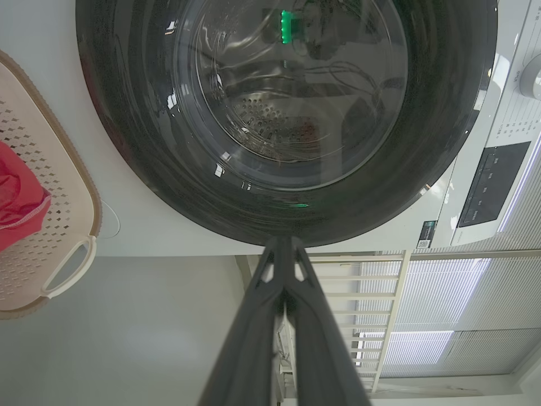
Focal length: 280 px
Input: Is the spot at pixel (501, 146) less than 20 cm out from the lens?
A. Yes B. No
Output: B.
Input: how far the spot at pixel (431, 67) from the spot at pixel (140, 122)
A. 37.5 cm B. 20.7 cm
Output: A.
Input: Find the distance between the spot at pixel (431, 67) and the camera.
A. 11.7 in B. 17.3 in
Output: A.
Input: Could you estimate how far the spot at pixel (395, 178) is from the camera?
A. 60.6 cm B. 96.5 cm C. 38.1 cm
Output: C.
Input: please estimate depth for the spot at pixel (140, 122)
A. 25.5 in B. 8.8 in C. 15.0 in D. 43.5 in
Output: C.
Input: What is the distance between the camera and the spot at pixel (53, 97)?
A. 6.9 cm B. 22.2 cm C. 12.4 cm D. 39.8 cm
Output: D.
